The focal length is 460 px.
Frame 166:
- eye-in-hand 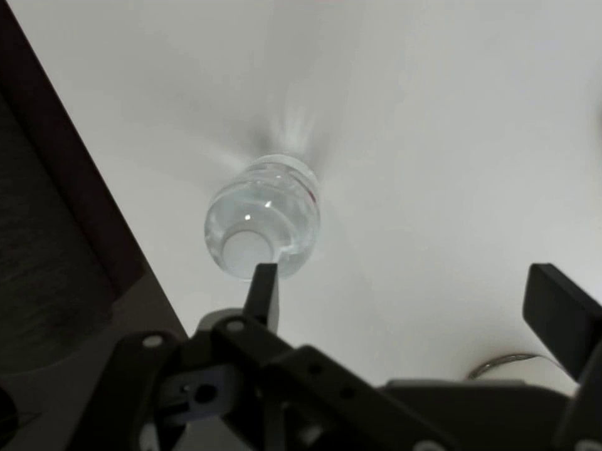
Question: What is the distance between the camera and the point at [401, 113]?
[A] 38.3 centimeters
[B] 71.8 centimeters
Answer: A

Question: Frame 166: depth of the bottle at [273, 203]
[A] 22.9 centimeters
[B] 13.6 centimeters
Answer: A

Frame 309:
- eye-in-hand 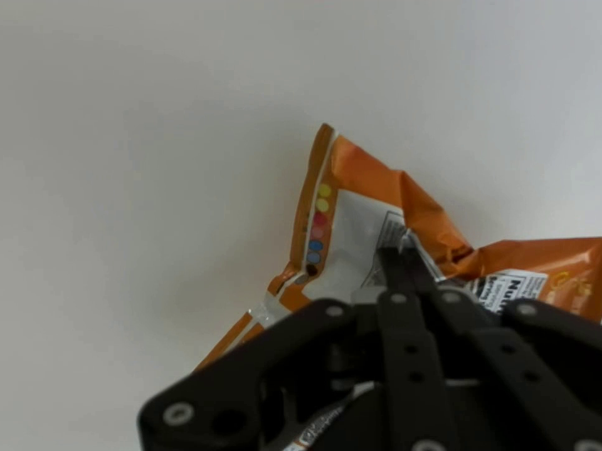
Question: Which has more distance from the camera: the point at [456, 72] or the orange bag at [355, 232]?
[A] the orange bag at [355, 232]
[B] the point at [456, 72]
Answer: B

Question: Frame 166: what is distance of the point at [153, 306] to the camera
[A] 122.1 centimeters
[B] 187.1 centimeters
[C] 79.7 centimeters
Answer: A

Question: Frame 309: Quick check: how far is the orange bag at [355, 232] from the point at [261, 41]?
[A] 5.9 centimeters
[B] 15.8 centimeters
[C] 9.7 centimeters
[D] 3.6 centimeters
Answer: C

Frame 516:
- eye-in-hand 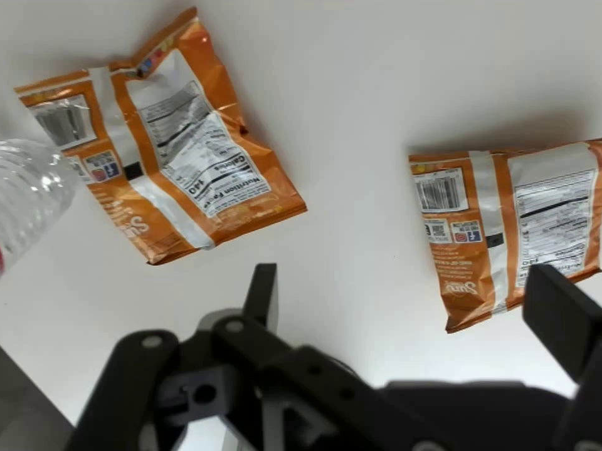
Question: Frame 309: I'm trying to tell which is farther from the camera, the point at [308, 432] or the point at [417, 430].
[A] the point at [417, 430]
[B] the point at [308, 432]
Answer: B

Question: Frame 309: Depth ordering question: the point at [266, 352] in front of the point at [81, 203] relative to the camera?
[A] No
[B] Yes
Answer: B

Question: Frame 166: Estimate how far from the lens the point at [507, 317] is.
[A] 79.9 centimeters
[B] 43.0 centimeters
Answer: B

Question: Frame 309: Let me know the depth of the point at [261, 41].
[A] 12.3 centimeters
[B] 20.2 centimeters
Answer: B

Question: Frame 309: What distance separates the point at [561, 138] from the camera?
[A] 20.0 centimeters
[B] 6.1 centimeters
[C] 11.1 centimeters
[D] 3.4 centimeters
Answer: A

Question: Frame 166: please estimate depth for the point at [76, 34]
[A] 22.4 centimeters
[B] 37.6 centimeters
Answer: B

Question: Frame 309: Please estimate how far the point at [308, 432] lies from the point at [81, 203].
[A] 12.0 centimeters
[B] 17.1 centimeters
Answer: B

